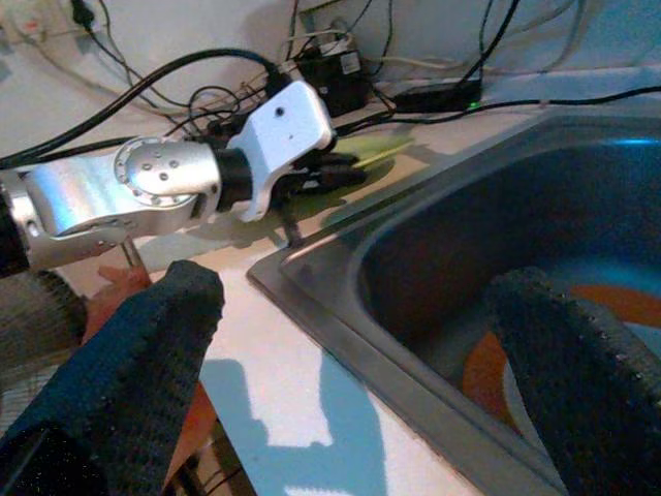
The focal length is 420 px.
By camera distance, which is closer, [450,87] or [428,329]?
[428,329]

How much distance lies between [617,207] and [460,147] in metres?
0.171

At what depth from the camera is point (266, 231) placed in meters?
0.399

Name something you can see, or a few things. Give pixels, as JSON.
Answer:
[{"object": "green plate", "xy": [387, 149]}]

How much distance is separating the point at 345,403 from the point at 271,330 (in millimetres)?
83

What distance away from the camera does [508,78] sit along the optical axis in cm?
56.7

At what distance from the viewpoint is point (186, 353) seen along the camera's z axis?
0.084 metres

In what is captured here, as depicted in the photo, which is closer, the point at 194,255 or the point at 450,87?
the point at 194,255

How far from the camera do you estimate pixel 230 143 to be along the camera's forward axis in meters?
0.318

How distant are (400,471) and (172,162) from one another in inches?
8.90

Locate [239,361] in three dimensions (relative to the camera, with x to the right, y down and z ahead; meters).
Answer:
(-0.055, 0.074, 0.255)

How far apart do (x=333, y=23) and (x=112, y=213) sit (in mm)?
768

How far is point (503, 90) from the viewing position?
0.574m

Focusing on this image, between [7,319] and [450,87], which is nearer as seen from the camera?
[7,319]

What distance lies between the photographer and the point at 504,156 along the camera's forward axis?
0.423 m

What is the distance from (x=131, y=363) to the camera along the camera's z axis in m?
0.064

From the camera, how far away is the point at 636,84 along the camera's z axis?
44.4 cm

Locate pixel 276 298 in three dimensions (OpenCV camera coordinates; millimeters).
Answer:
(-37, 41, 298)
